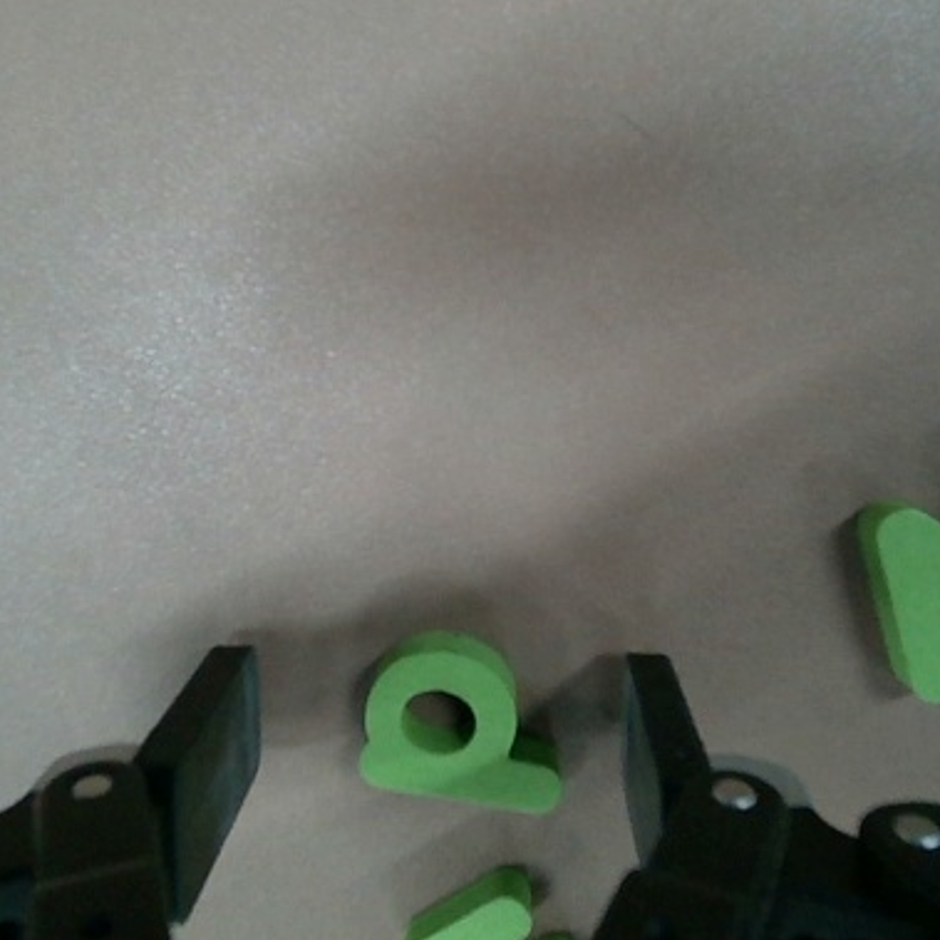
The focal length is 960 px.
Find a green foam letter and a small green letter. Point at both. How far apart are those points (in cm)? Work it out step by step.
Green foam letter: at (923, 566), depth ≈ 14.6 cm
Small green letter: at (494, 765), depth ≈ 15.0 cm
Difference across the image ≈ 7.3 cm
Depth difference = 15.0 − 14.6 = 0.4 cm
Total distance = √(difference across the image² + depth difference²) = √(7.3² + 0.4²) = 7.3 cm
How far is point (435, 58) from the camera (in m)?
0.148
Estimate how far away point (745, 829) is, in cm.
10.7
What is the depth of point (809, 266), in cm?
15.0
